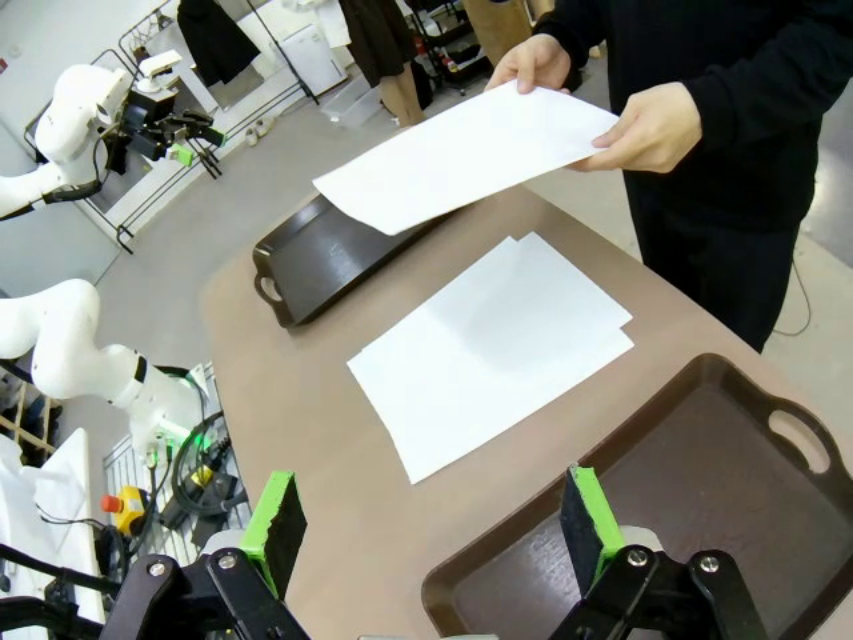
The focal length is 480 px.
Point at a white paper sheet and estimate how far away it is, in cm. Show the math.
Location: (523, 327)
Edges: (383, 420), (588, 280)
Size in pixels = √((588 − 383)² + (420 − 280)²) = 248 px
Real size ≈ 31.2 cm
Depth = focal length × real size ÷ size in pixels = 480 × 31.2 ÷ 248 = 60.4 cm
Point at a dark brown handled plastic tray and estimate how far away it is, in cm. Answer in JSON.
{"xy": [697, 470], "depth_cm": 40.3}
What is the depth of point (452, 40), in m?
2.547
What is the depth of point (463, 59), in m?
2.816
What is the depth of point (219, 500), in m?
0.785
